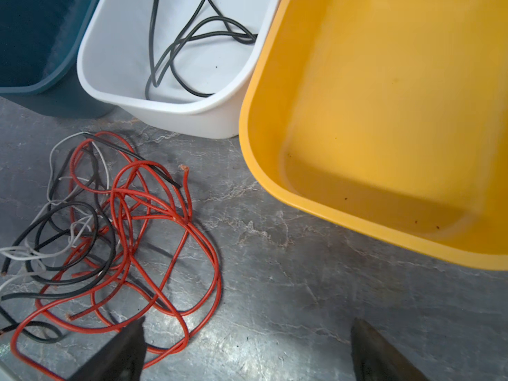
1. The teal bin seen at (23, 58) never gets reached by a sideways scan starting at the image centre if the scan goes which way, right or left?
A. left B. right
B
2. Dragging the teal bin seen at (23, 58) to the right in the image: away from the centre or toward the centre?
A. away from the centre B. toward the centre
B
